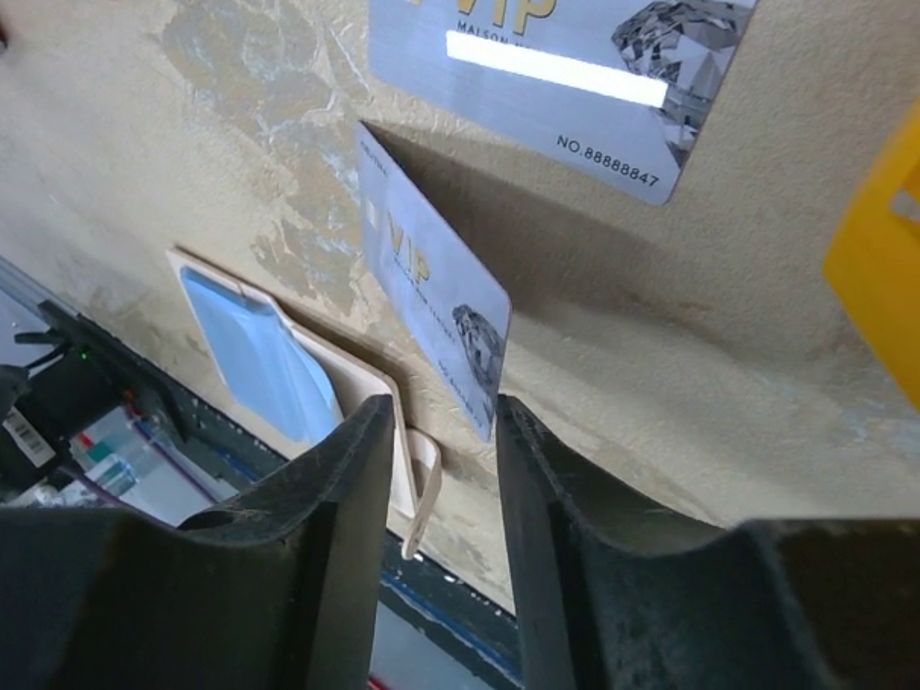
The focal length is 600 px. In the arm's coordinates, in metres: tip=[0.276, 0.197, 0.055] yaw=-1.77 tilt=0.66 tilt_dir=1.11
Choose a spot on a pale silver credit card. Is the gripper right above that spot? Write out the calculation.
Pale silver credit card: pixel (406, 226)
Spot straight below the gripper: (531, 318)
Error right in the picture ≈ -0.035 m
Error up in the picture ≈ 0.026 m
Picture right, in the arm's axes = (cos(yaw), sin(yaw)) = (cos(-1.77), sin(-1.77)) = (-0.198, -0.980)
Picture up, in the arm's axes = (-sin(yaw), cos(yaw)) = (0.980, -0.198)
Move = error right × picture right + error up × picture up = -0.035 × (-0.198, -0.980) + 0.026 × (0.980, -0.198) = (0.032, 0.029) m
Goal = tip + move = (0.276, 0.197) + (0.032, 0.029) = (0.308, 0.226) m
Length of the move = √(0.032² + 0.029²) = 0.043 m
Lined up (within 0.02 m)? 0.043 ≥ 0.02, so no
